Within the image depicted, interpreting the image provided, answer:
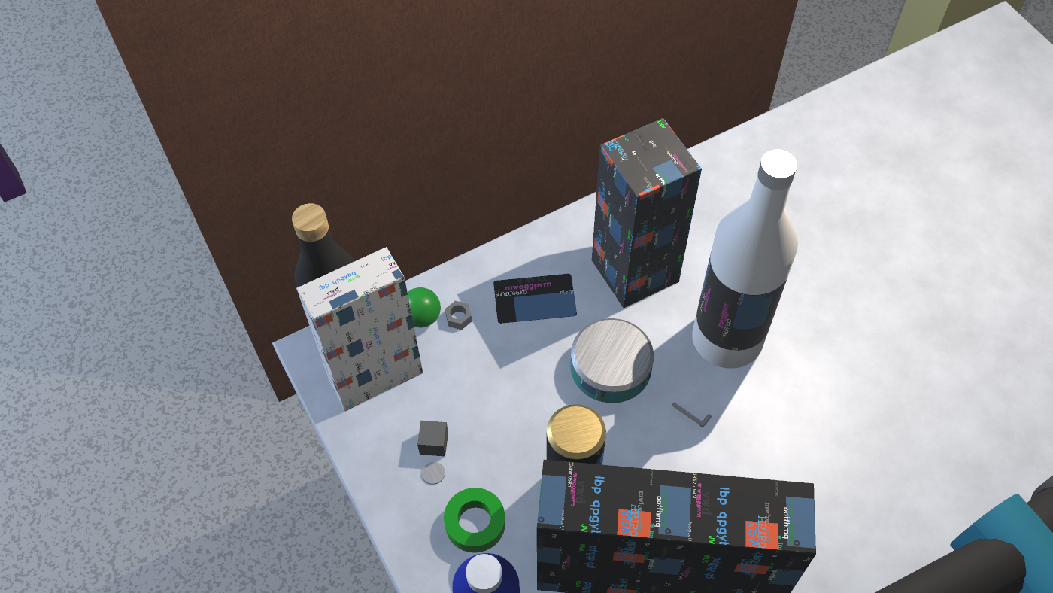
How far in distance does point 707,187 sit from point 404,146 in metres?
0.532

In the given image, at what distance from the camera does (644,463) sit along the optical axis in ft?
3.725

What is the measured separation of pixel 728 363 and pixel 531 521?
10.43 inches

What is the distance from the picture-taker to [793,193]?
1.303m

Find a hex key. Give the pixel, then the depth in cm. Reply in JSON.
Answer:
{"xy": [692, 416], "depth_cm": 115.6}

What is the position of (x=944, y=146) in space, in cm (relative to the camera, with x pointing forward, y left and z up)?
(133.6, -49.2, 17.7)

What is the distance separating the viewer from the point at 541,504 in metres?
0.931

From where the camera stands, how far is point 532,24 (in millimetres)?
1594

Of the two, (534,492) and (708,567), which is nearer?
(708,567)

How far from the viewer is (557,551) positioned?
0.967 m

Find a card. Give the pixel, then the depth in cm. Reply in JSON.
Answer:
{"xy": [535, 298], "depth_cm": 123.4}

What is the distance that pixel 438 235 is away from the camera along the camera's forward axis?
6.207 ft

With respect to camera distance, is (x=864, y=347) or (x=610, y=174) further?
(x=864, y=347)

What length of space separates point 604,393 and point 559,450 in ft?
0.522

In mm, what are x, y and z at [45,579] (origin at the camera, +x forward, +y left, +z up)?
(1889, 801, -471)

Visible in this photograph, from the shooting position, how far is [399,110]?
1593mm

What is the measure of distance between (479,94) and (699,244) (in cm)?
52.5

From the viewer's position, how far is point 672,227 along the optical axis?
1.133 meters

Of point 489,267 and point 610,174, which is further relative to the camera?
point 489,267
